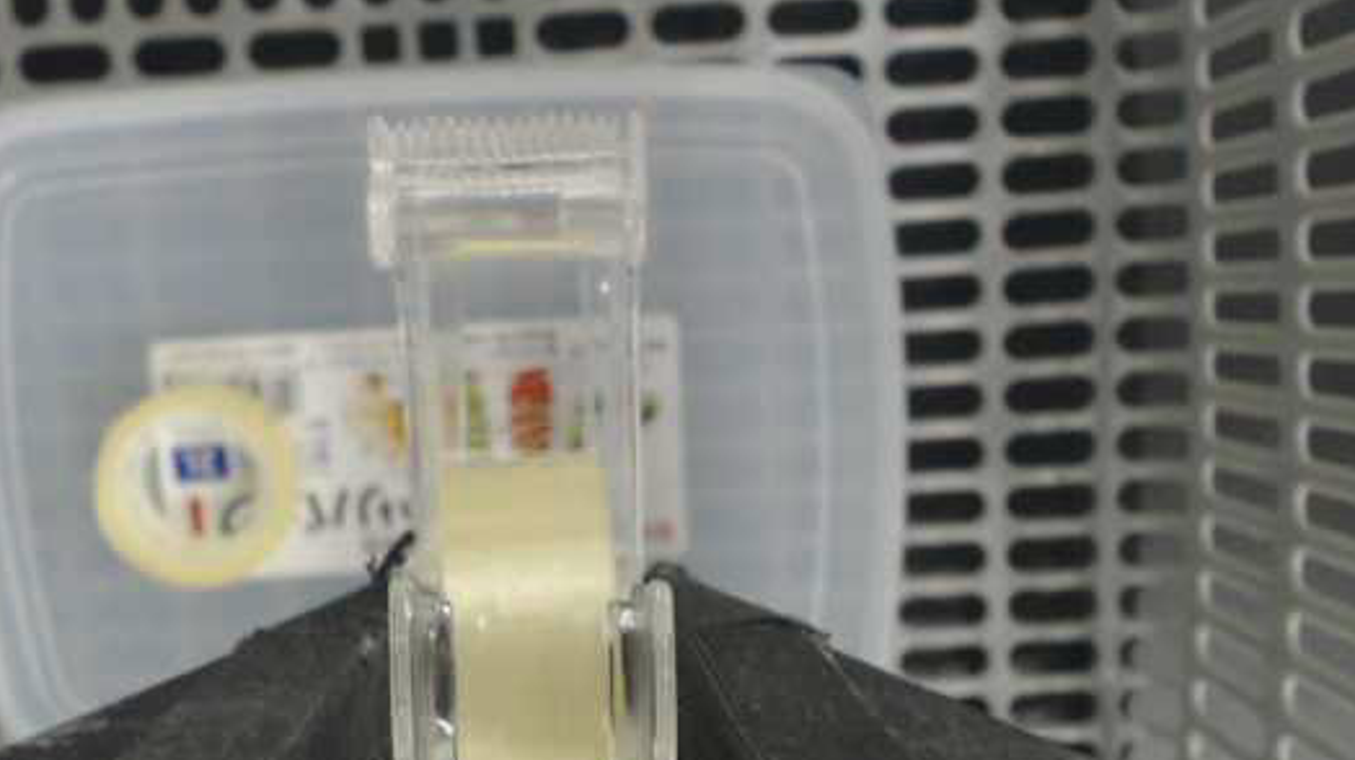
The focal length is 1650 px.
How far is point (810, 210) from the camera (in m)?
0.351
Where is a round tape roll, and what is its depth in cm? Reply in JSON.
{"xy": [195, 471], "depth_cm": 35.7}
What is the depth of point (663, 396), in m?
0.358
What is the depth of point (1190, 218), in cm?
41.6
